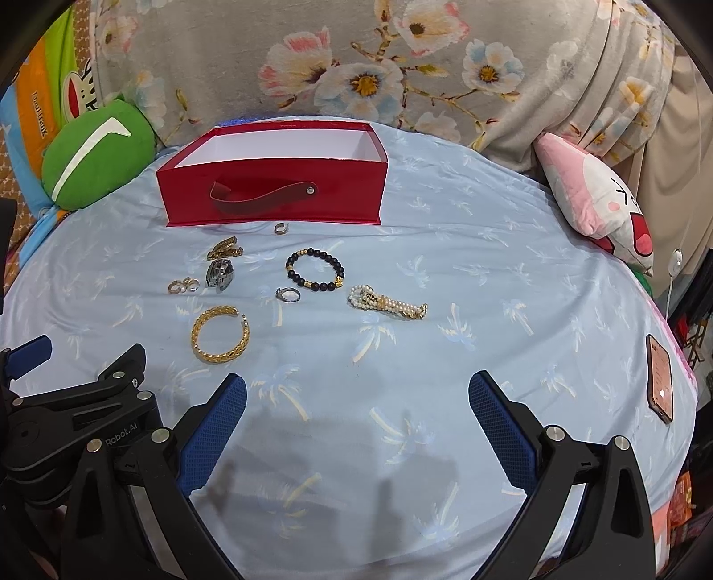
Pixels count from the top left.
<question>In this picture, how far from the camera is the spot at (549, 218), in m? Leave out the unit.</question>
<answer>0.500</answer>
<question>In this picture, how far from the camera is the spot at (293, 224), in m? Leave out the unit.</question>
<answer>0.356</answer>
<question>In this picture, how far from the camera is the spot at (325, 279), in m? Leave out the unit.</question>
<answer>0.289</answer>
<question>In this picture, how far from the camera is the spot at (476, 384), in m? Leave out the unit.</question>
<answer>0.104</answer>
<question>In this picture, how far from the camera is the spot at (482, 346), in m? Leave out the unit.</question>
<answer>0.247</answer>
